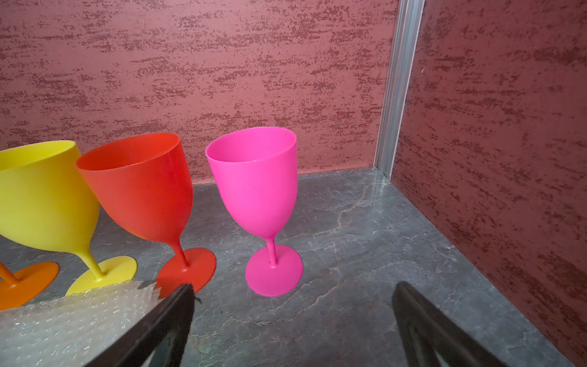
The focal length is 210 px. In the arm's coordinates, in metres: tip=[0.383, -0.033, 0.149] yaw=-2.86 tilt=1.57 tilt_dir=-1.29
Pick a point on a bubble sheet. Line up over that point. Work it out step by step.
Bubble sheet: at (60, 331)
Going straight down, the gripper lands: below the picture
Gap right in the picture ≈ -0.225 m
Gap up in the picture ≈ 0.050 m
Picture right, in the arm's axes = (cos(yaw), sin(yaw)) = (cos(-2.86), sin(-2.86)) = (-0.961, -0.278)
Picture up, in the arm's axes = (-sin(yaw), cos(yaw)) = (0.278, -0.961)
Move = gap right × picture right + gap up × picture up = -0.225 × (-0.961, -0.278) + 0.050 × (0.278, -0.961) = (0.230, 0.015) m
Goal = tip + move = (0.383, -0.033) + (0.230, 0.015) = (0.613, -0.018) m
Distance to move = √(0.230² + 0.015²) = 0.230 m
Lined up to begin with (within 0.02 m)? 0.230 ≥ 0.02, so no
